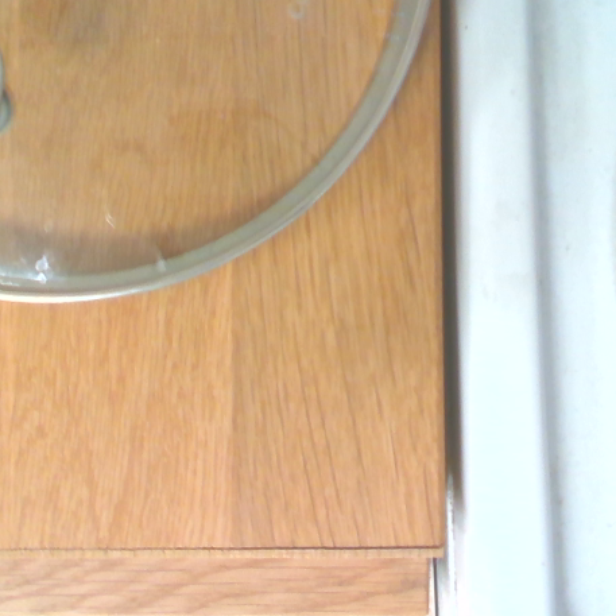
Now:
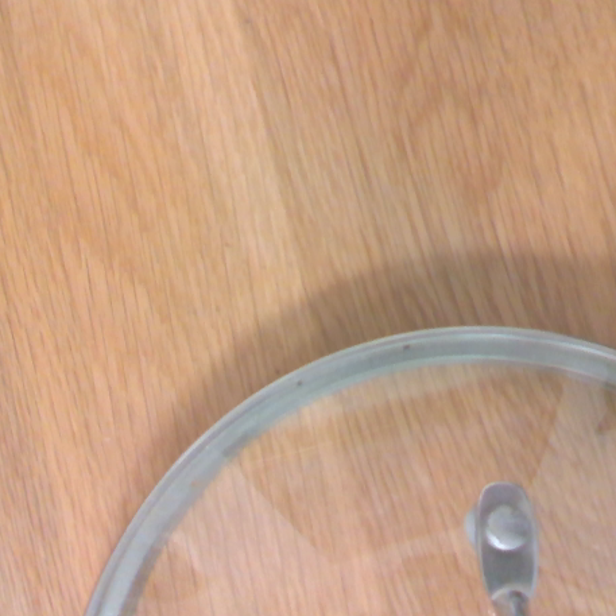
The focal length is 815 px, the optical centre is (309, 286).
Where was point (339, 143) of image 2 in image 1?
out of view
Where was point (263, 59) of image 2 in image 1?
out of view
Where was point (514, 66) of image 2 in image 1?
out of view
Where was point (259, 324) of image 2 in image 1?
out of view
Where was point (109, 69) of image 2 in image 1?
out of view
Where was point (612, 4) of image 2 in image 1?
out of view
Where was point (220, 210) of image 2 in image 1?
out of view
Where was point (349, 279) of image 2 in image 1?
out of view
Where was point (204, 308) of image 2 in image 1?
out of view
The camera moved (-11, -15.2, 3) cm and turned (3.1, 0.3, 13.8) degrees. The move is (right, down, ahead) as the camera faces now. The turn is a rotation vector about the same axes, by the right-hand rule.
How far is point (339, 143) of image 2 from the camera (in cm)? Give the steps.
Match in image 1: out of view, so can't triangulate
Estimated depth ≈ 19.0 cm
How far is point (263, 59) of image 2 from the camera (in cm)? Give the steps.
Match in image 1: out of view, so can't triangulate
Estimated depth ≈ 19.2 cm
